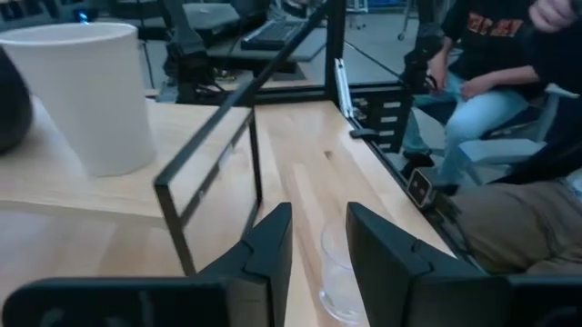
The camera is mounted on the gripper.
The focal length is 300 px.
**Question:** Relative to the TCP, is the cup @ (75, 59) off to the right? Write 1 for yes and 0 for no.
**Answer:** 0

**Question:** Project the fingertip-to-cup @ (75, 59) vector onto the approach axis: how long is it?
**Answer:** about 9.8 centimetres

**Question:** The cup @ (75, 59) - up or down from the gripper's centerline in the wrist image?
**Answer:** up

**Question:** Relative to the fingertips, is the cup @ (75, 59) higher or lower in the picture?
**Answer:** higher

